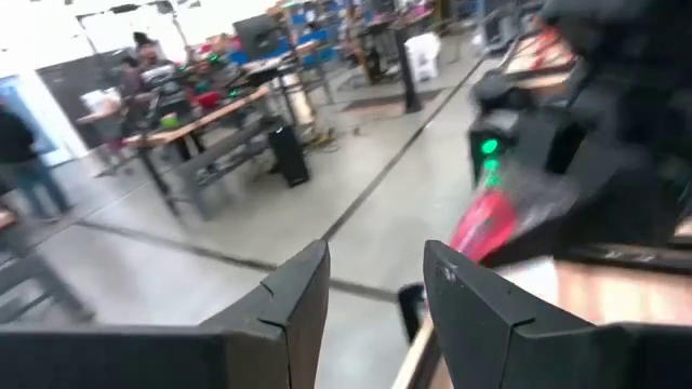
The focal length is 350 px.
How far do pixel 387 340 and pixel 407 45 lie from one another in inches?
162.86

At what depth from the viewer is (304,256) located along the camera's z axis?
0.09m

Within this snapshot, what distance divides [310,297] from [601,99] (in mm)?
164

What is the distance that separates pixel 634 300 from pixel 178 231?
3384mm

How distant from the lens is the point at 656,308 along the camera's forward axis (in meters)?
0.45

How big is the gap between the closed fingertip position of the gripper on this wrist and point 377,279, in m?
1.88

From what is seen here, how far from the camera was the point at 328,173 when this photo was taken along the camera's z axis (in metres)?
3.42

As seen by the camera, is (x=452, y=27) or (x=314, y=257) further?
(x=452, y=27)

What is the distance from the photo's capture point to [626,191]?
0.468 ft

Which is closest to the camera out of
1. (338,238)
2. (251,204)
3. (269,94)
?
(338,238)

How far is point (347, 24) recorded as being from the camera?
17.082 ft

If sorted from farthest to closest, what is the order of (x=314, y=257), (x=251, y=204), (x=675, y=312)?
(x=251, y=204)
(x=675, y=312)
(x=314, y=257)

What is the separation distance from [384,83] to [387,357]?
488.3cm

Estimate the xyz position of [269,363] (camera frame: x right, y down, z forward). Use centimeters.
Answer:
(-1.1, 2.3, 4.9)

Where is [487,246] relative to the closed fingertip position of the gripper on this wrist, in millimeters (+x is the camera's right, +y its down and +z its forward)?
(52, 3, 46)

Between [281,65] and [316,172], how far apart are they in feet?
5.23

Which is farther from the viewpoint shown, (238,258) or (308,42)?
(308,42)

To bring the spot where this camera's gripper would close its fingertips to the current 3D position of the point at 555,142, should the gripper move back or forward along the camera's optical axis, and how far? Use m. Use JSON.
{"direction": "forward", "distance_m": 0.049}

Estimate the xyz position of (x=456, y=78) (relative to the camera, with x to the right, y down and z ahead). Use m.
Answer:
(1.542, -1.692, 4.954)

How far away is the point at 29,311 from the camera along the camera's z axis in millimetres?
2585

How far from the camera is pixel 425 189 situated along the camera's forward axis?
2.63 metres

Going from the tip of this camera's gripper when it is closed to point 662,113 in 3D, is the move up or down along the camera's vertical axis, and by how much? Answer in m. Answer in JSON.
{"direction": "up", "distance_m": 0.053}

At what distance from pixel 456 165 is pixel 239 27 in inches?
105.20

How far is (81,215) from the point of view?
4.38 m

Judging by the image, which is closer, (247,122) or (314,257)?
(314,257)

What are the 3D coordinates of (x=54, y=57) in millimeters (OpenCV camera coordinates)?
(-4067, -1936, 4800)

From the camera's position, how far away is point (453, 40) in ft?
18.50
